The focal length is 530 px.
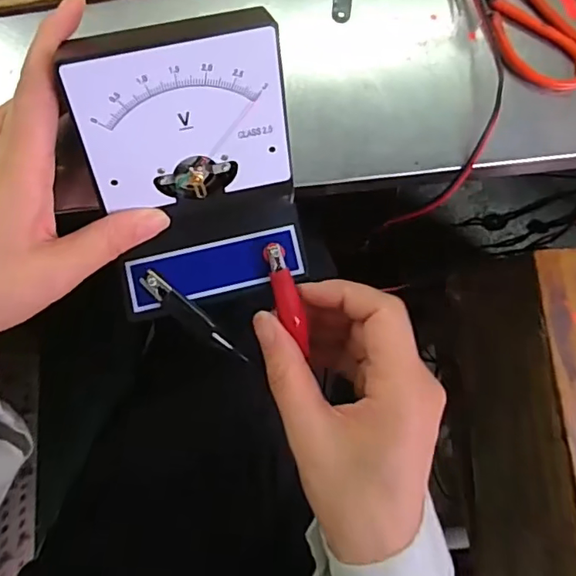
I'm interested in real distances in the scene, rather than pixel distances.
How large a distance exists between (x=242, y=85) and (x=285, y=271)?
95mm

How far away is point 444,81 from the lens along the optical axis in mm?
308

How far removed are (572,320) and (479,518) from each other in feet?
0.852

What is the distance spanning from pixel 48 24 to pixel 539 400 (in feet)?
1.416

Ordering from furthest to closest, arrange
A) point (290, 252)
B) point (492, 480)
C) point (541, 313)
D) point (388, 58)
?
point (492, 480)
point (541, 313)
point (388, 58)
point (290, 252)

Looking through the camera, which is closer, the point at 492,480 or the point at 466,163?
the point at 466,163

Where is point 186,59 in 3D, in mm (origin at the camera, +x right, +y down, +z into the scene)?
(-43, -97, 209)

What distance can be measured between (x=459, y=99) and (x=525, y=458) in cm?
31.8

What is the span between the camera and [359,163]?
0.302 meters

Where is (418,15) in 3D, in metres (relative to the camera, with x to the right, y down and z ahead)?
(0.082, -0.172, 0.314)

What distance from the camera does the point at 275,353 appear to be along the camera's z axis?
27.1cm

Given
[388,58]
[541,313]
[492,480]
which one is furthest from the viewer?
[492,480]

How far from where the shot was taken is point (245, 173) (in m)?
0.255

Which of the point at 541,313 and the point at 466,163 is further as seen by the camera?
the point at 541,313

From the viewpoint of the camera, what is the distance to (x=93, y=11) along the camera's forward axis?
281 millimetres

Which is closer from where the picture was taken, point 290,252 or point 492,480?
point 290,252

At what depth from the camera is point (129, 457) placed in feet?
1.516

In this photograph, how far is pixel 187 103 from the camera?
0.732ft

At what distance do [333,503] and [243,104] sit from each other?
180 millimetres

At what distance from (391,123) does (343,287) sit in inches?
4.23

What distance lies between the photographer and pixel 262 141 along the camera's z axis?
0.807 ft

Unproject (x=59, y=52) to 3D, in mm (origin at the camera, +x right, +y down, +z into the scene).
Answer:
(-99, -102, 208)

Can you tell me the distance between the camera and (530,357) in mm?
459
